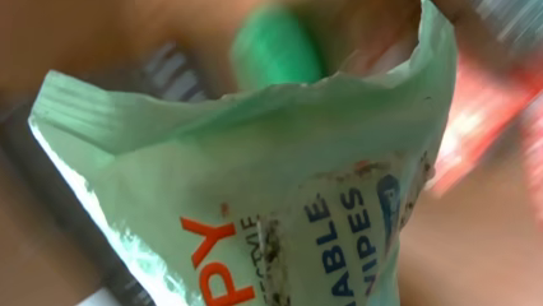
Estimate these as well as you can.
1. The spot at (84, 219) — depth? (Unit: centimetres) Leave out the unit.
51.8
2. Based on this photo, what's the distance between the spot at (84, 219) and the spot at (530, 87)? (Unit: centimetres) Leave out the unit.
49.4
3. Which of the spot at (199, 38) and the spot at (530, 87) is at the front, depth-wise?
spot at (530, 87)
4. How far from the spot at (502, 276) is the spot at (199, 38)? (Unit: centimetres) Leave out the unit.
43.1
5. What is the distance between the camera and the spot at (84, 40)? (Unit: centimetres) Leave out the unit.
79.5
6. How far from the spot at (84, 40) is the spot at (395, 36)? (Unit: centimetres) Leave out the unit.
69.9
